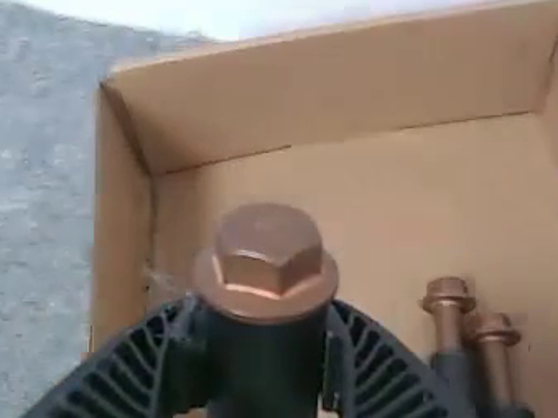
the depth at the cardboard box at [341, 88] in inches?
The depth is 13 inches.

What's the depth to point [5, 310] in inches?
About 13 inches from the camera.

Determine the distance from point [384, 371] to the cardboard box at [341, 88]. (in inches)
approx 9 inches

